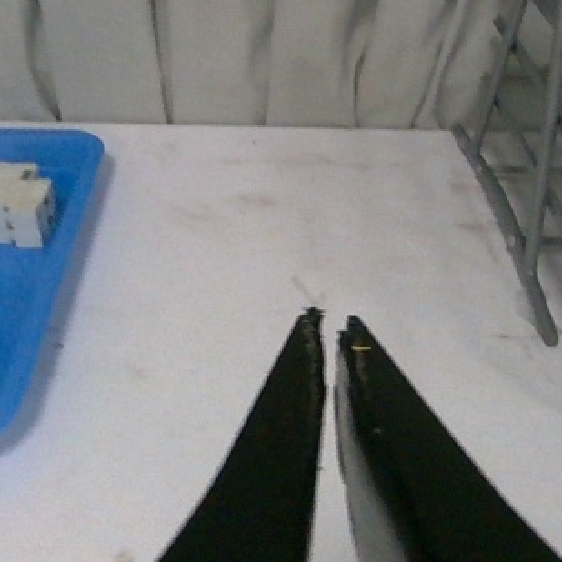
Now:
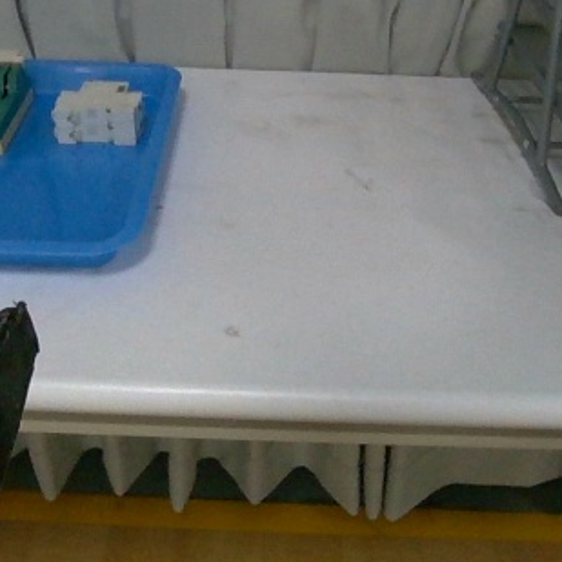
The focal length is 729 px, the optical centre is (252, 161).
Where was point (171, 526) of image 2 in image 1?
out of view
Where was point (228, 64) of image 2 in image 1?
[168, 119]
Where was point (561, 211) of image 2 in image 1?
[552, 341]
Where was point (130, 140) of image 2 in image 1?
[34, 242]
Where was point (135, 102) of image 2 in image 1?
[40, 196]
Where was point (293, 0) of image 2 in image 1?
[239, 50]
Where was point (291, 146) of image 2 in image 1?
[231, 242]
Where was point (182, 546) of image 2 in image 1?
out of view
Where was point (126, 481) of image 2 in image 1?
hidden
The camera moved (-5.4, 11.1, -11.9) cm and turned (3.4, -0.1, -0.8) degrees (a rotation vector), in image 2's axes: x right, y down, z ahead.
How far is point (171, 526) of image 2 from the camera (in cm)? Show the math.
Same point in image 1: out of view, so can't triangulate
Depth: about 115.5 cm
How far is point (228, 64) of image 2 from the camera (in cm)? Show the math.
Same point in image 1: (168, 119)
Lens distortion: small
Corrected for the turn = (168, 119) rotated by (-3.4, 0.1, 0.8) degrees = (170, 161)
Parallax in y = 161 - 64 = 97 px
Pixels from centre = 161 - 161 = 0 px
Depth = (focal length * move down - pixels from centre * move ahead) / parallax = (729 * 11.1 - 0 * (-11.9)) / 97 = (8091.9 - 0) / 97 = 8091.9 / 97 = 83.4 cm
